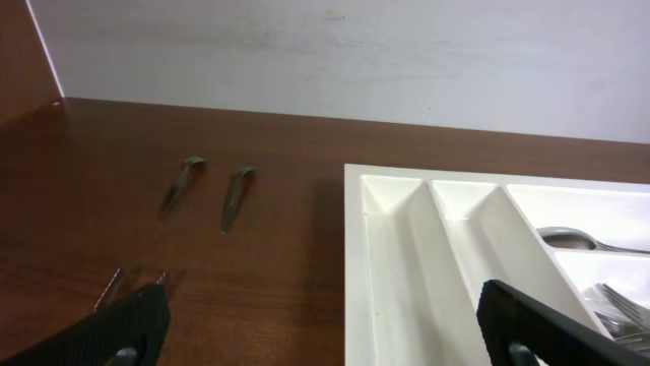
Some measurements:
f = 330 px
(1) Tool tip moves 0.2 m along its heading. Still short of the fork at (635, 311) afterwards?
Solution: no
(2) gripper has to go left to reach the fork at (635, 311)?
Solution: no
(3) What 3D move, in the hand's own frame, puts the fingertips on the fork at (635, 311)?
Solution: 0.269 m right, then 0.152 m down, then 0.136 m forward
